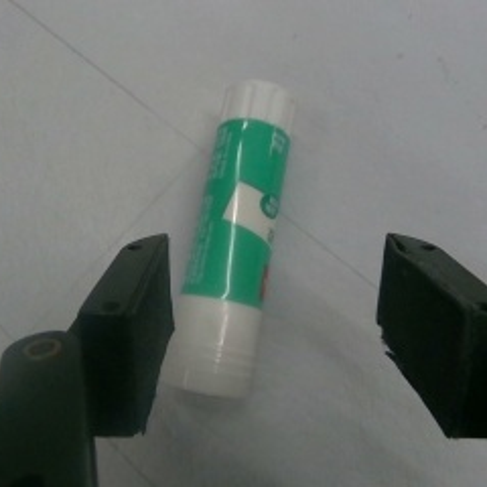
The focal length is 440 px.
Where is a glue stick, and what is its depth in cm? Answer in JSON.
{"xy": [210, 364], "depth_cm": 11.8}
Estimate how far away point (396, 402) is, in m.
0.139
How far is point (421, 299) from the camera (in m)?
0.084
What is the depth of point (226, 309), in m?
0.122
